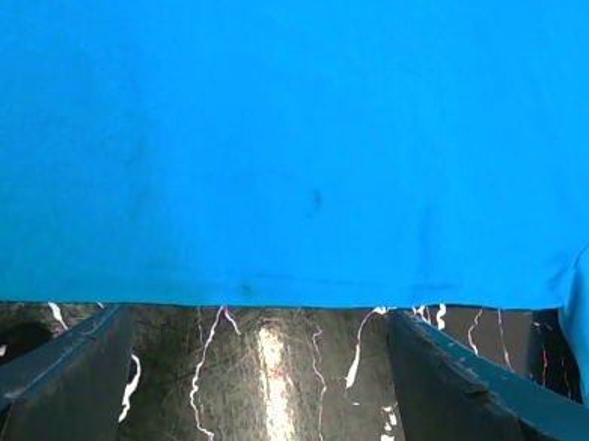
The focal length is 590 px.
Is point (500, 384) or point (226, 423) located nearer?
point (500, 384)

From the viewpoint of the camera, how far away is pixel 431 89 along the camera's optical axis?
309mm

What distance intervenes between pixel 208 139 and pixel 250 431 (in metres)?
0.11

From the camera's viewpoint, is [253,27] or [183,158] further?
[253,27]

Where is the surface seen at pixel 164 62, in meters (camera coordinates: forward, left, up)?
(0.225, 0.050, 0.060)

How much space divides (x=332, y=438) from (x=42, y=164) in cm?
15.0

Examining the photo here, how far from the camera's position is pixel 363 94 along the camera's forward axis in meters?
0.28

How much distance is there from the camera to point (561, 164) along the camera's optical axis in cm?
36.0

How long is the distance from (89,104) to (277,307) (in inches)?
4.05

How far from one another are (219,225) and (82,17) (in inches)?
3.52

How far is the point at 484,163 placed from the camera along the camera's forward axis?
0.32 metres

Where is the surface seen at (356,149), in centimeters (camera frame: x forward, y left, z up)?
(27.0, -2.8, 3.2)

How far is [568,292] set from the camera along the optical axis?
33.5 cm

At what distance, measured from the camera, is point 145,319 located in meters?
0.20

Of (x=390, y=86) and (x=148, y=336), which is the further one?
(x=390, y=86)

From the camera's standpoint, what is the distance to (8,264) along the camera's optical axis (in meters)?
0.18

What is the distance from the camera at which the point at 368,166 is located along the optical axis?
0.891 feet
